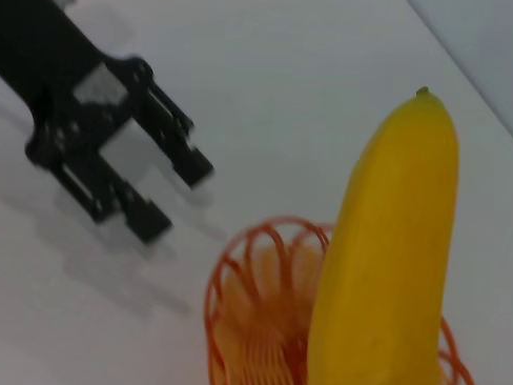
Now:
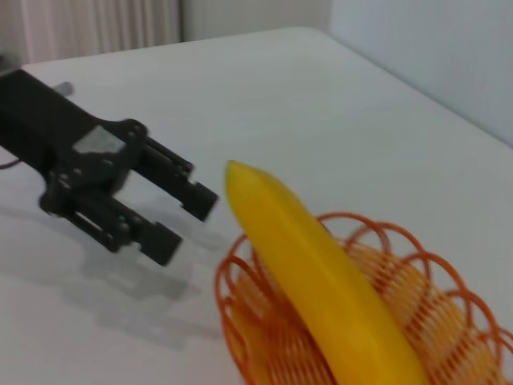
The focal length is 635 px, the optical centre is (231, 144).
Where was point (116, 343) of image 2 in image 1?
[81, 300]
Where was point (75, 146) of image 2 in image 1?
[75, 91]
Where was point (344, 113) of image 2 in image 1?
[362, 58]
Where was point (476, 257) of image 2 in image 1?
[460, 273]
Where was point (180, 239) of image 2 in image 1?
[169, 223]
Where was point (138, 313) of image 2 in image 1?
[109, 268]
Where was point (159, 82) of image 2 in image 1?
out of view
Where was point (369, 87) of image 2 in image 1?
[394, 30]
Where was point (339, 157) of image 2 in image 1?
[346, 115]
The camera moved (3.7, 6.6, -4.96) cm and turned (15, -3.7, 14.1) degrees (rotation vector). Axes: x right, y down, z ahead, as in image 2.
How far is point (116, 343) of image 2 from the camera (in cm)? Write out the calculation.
Match in image 1: (81, 300)
Lens distortion: small
Without the rotation = (81, 300) rotated by (-15, 3.7, -14.1) degrees = (177, 520)
Disparity in y = 520 - 343 = 177 px
Pixels from centre = 520 - 144 = 376 px
Depth = (focal length * move down - pixels from centre * move ahead) / disparity = (635 * 6.6 - 376 * (-4.96)) / 177 = (4191 - (-1864.96)) / 177 = 6055.96 / 177 = 34.2 cm
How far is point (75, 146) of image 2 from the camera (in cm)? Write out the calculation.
Match in image 1: (75, 91)
Lens distortion: small
Without the rotation = (75, 91) rotated by (-15, 3.7, -14.1) degrees = (127, 292)
Disparity in y = 292 - 146 = 146 px
Pixels from centre = 292 - 144 = 148 px
Depth = (focal length * move down - pixels from centre * move ahead) / disparity = (635 * 6.6 - 148 * (-4.96)) / 146 = (4191 - (-734.08)) / 146 = 4925.08 / 146 = 33.7 cm
